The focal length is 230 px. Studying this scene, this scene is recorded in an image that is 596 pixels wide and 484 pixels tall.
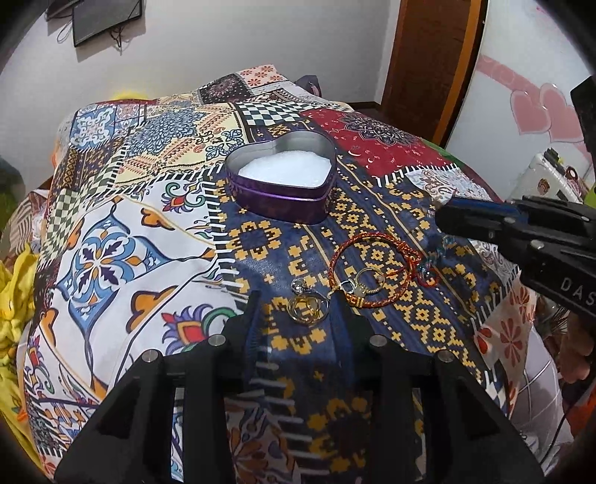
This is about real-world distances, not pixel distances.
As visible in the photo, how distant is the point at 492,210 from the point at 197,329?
0.169 m

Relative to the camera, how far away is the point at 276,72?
611 mm

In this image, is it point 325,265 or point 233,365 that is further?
point 325,265

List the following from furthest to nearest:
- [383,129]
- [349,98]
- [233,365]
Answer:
1. [349,98]
2. [383,129]
3. [233,365]

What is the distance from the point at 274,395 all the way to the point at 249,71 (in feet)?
2.679

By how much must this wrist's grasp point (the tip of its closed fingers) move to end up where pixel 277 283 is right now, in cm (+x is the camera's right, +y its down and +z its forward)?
(-1.4, -0.7, 1.6)

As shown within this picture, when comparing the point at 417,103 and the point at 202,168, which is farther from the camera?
the point at 417,103

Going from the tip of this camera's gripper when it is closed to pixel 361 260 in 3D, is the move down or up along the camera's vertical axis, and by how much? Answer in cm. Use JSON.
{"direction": "up", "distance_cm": 2.0}

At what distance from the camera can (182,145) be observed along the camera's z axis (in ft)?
0.775

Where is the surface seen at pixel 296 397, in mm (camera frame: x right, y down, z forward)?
(-1, 75, 90)

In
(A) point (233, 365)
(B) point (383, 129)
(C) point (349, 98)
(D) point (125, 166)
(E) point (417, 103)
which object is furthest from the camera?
(C) point (349, 98)

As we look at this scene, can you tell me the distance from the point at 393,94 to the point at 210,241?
214.5 cm

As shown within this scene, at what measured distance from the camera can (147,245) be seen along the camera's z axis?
144 millimetres

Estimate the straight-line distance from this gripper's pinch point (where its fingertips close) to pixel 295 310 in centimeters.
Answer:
0.8

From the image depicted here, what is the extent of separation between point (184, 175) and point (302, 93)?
483 mm

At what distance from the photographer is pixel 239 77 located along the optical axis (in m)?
0.575

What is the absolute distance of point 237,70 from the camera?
1087 mm

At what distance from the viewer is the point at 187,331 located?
98 mm

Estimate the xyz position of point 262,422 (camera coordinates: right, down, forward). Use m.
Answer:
(-0.017, 0.082, 0.078)

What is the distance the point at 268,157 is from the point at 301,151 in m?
0.033

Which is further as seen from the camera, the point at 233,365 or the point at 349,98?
the point at 349,98

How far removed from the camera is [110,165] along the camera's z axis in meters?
0.205

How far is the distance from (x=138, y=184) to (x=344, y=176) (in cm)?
21.3

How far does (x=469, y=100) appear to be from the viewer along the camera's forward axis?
2.299 ft

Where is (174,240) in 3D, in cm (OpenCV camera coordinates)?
(-9.6, 0.0, 15.8)

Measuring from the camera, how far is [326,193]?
0.164 metres

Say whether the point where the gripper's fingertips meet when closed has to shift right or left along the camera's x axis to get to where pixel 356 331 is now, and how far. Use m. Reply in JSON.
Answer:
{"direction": "right", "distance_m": 0.023}
